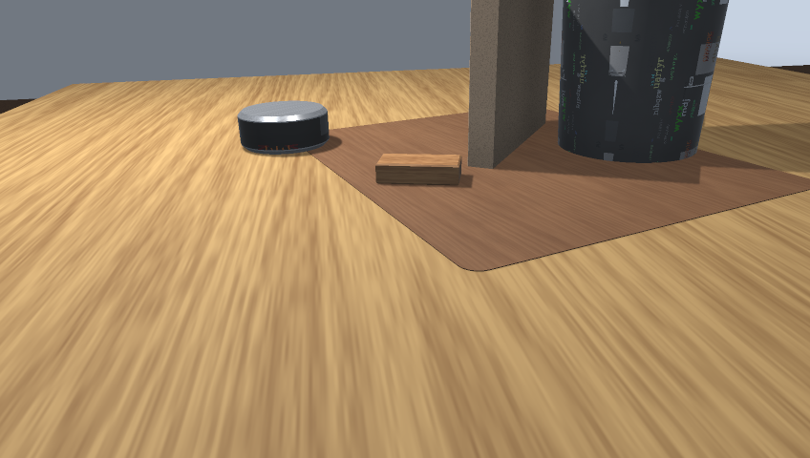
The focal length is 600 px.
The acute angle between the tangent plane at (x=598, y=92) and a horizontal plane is 88 degrees.
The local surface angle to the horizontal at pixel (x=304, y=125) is 90 degrees.
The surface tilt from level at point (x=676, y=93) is 88 degrees.
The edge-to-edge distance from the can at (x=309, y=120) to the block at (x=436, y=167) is 9.8 cm.
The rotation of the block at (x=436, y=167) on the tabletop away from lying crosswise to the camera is 9 degrees.
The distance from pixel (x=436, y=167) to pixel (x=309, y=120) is 15.6 cm.
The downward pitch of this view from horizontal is 23 degrees.
